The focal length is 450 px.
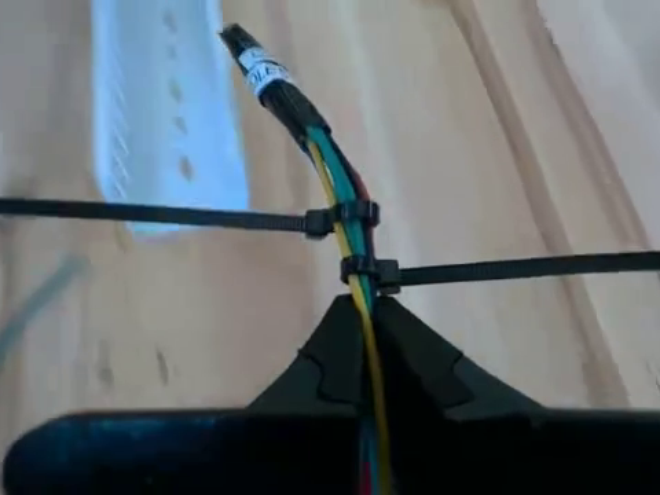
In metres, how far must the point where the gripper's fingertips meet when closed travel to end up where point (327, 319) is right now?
0.022

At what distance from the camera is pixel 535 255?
0.669 ft

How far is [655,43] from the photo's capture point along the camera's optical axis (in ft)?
0.902

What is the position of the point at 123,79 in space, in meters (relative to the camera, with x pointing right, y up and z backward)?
(-0.105, 0.086, -0.225)

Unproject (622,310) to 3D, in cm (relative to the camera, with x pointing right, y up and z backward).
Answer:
(12.9, -2.8, -19.4)

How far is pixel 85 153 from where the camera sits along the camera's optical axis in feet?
0.674

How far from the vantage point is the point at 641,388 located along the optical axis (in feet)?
0.589

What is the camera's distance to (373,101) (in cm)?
23.5

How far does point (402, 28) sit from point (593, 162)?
131mm

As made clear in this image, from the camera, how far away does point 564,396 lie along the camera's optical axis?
0.577ft

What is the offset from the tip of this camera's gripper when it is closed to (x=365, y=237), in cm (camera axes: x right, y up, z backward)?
(-0.2, 2.1, -0.1)

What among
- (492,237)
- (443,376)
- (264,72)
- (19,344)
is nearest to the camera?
(443,376)

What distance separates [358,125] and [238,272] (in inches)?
3.85

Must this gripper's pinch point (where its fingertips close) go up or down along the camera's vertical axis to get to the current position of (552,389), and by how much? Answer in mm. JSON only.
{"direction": "down", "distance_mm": 39}

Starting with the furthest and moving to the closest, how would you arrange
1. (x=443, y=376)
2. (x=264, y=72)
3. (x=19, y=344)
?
(x=19, y=344) → (x=264, y=72) → (x=443, y=376)

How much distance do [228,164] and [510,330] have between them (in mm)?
147

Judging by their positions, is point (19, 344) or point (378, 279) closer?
point (378, 279)

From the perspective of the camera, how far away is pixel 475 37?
0.859 ft

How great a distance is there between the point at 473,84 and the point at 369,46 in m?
0.063

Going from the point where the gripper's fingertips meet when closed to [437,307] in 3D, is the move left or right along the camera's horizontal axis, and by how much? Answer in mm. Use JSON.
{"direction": "right", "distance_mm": 35}

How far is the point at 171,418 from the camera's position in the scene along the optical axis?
1.41 inches

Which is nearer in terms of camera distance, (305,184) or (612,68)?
(305,184)

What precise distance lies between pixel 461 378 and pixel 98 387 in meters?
0.148

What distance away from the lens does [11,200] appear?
194mm

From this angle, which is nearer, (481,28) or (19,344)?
(19,344)

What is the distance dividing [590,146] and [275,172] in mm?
168

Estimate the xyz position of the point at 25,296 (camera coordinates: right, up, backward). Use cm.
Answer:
(-12.1, -1.9, -17.6)
